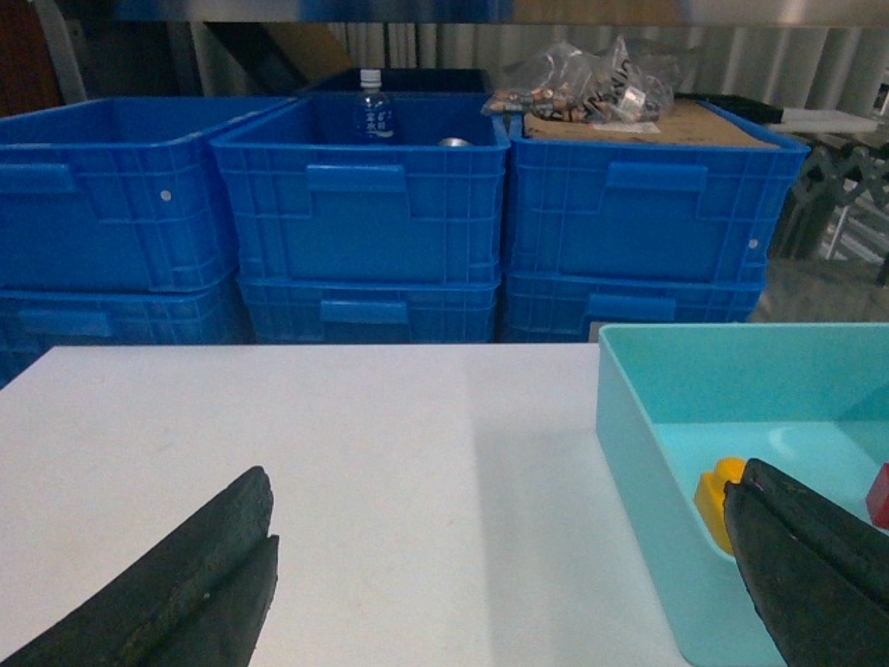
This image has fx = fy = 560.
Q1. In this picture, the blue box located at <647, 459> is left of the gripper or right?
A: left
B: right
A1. B

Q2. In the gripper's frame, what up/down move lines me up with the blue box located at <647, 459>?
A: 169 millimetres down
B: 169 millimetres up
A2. A

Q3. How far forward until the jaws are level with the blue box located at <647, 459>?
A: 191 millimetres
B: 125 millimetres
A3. A

